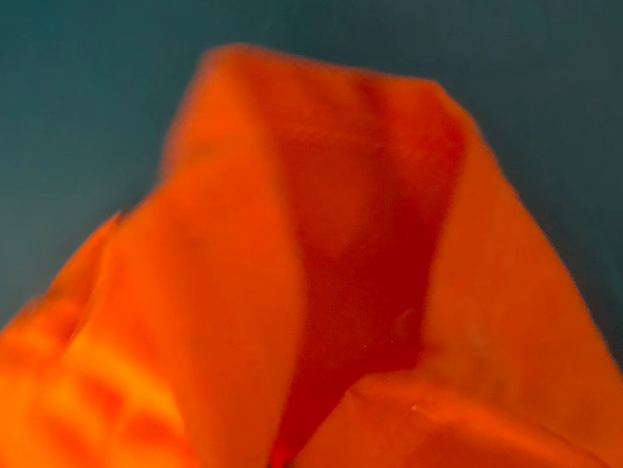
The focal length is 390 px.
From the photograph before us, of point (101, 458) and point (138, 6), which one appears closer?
point (138, 6)

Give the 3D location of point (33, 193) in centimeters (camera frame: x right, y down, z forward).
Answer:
(-9.3, -1.3, 11.7)

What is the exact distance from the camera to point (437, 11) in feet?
0.348

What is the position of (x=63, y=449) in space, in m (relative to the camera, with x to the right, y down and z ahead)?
(-0.086, 0.070, 0.127)

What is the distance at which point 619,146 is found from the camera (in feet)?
0.368

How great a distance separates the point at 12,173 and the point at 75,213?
0.084 feet

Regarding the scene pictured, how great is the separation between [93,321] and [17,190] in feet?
0.160

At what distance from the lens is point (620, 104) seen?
0.110m

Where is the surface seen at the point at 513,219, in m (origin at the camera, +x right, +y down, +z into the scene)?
(0.052, -0.004, 0.115)

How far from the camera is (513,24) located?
107mm

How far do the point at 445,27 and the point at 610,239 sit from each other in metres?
0.066

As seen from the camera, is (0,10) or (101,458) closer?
(0,10)

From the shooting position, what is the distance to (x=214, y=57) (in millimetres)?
108

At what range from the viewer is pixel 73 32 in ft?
0.351

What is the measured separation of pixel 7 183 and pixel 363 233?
117 mm

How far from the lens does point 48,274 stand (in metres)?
0.122

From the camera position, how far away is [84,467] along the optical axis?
128 millimetres

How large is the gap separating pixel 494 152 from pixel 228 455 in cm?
9.5

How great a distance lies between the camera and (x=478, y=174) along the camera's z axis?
0.113 m

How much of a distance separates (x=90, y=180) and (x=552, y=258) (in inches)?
5.30
